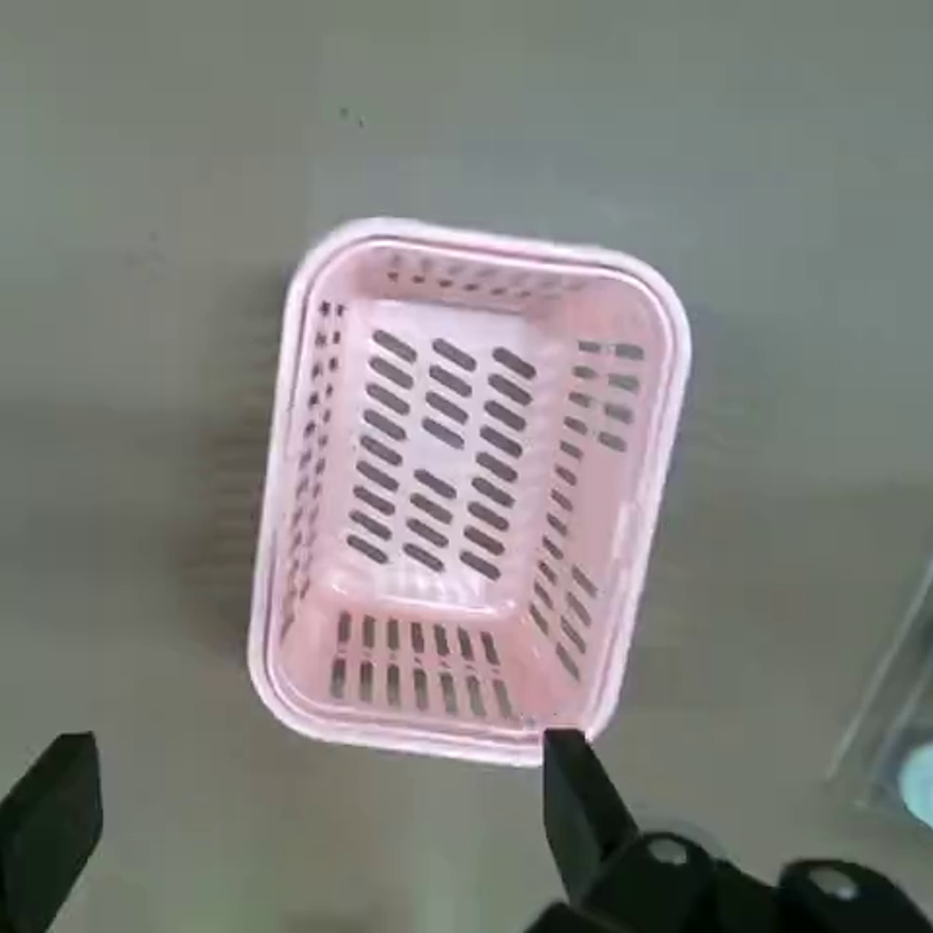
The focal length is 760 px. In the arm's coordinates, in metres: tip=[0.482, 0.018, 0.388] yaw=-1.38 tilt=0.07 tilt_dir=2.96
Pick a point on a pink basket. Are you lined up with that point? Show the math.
Pink basket: at (481, 387)
Going straight down, the gripper lands at: (372, 452)
Offset right in the image ~ 0.076 m
Offset up in the image ~ 0.044 m
Image right, in the arm's axes = (cos(yaw), sin(yaw)) = (cos(-1.38), sin(-1.38)) = (0.190, -0.982)
Image up, in the arm's axes = (-sin(yaw), cos(yaw)) = (0.982, 0.190)
Move = offset right * image right + offset up * image up = 0.076 * (0.190, -0.982) + 0.044 * (0.982, 0.190) = (0.058, -0.066) m
Goal = tip + move = (0.482, 0.018) + (0.058, -0.066) = (0.540, -0.048) m
Length of the move = sqrt(0.058**2 + (-0.066)**2) = 0.088 m
Lined up (within 0.02 m)? 0.088 >= 0.02, so no
